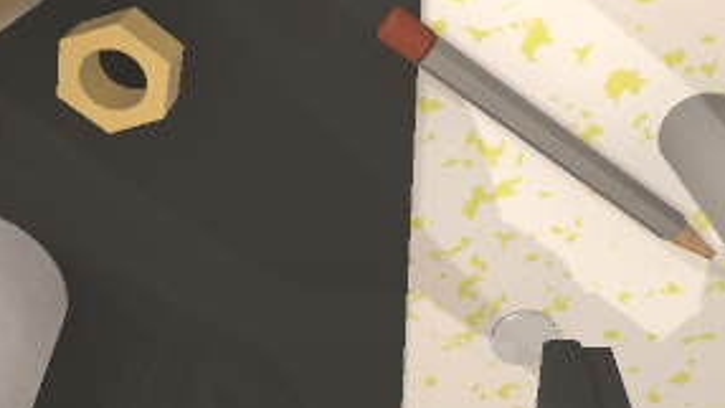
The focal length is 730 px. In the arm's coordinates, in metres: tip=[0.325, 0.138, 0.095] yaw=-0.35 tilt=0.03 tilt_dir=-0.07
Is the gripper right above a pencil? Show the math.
Pencil: pixel (538, 130)
Going straight down, the gripper lands at: (382, 115)
Gap right in the picture ≈ 0.040 m
Gap up in the picture ≈ 0.000 m
Picture right, in the arm's axes = (cos(yaw), sin(yaw)) = (cos(-0.35), sin(-0.35)) = (0.939, -0.343)
Picture up, in the arm's axes = (-sin(yaw), cos(yaw)) = (0.343, 0.939)
Move = gap right × picture right + gap up × picture up = 0.040 × (0.939, -0.343) + 0.000 × (0.343, 0.939) = (0.038, -0.014) m
New position = tip + move = (0.325, 0.138) + (0.038, -0.014) = (0.363, 0.124) m
Distance to move = √(0.038² + (-0.014)²) = 0.040 m
Lined up (within 0.02 m)? 0.040 ≥ 0.02, so no
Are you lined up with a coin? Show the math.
Coin: pixel (523, 335)
Going straight down, the gripper lands at: (382, 115)
Gap right in the picture ≈ 0.045 m
Gap up in the picture ≈ -0.078 m
Picture right, in the arm's axes = (cos(yaw), sin(yaw)) = (cos(-0.35), sin(-0.35)) = (0.939, -0.343)
Picture up, in the arm's axes = (-sin(yaw), cos(yaw)) = (0.343, 0.939)
Move = gap right × picture right + gap up × picture up = 0.045 × (0.939, -0.343) + (-0.078) × (0.343, 0.939) = (0.016, -0.089) m
New position = tip + move = (0.325, 0.138) + (0.016, -0.089) = (0.341, 0.049) m
Distance to move = √(0.016² + (-0.089)²) = 0.090 m
Lined up (within 0.02 m)? 0.090 ≥ 0.02, so no
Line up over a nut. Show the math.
Nut: pixel (107, 95)
Going straight down, the gripper lands at: (382, 115)
Gap right in the picture ≈ -0.070 m
Gap up in the picture ≈ 0.010 m
Picture right, in the arm's axes = (cos(yaw), sin(yaw)) = (cos(-0.35), sin(-0.35)) = (0.939, -0.343)
Picture up, in the arm's axes = (-sin(yaw), cos(yaw)) = (0.343, 0.939)
Move = gap right × picture right + gap up × picture up = -0.070 × (0.939, -0.343) + 0.010 × (0.343, 0.939) = (-0.062, 0.033) m
New position = tip + move = (0.325, 0.138) + (-0.062, 0.033) = (0.263, 0.171) m
Distance to move = √((-0.062)² + 0.033²) = 0.070 m
Lined up already (within 0.02 m)? 0.070 ≥ 0.02, so no
